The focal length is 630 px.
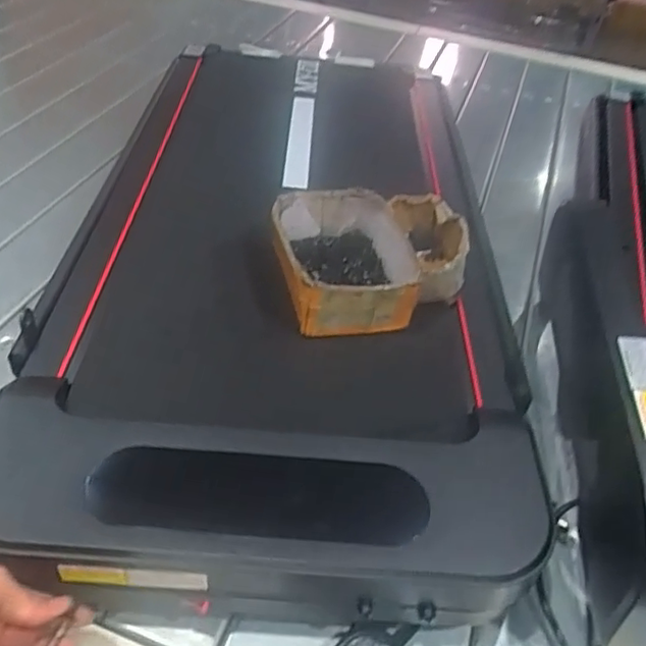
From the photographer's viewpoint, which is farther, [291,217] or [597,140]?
[597,140]

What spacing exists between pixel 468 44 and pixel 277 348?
135.6cm

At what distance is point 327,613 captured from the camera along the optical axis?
1.673ft

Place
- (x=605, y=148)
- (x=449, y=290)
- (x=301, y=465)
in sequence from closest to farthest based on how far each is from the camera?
(x=301, y=465)
(x=449, y=290)
(x=605, y=148)

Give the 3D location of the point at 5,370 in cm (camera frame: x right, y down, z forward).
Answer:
(-36.9, 5.5, 73.5)

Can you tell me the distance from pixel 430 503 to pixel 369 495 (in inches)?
1.96

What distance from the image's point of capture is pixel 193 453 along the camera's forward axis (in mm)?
532

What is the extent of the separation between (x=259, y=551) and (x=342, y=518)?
0.071 meters

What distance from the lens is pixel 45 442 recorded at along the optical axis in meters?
0.519

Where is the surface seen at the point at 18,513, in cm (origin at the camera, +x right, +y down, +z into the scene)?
(-22.8, 14.2, 47.3)

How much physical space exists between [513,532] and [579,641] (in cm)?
15.5

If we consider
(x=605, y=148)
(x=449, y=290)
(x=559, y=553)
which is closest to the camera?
(x=559, y=553)

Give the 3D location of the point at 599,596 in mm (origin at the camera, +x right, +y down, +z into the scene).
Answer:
(234, 232, 535)

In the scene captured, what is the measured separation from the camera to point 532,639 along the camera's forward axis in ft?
1.813

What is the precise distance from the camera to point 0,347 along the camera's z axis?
29.44 inches

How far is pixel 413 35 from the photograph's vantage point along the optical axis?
182.6cm

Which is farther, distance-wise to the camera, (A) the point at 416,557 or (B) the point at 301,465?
(B) the point at 301,465

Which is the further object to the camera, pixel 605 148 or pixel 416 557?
pixel 605 148

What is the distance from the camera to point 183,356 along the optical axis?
0.650 metres

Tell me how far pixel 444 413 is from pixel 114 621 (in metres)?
0.362

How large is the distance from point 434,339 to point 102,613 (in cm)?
41.5

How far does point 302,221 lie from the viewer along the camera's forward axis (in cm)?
79.8

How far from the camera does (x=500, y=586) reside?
48.0 centimetres
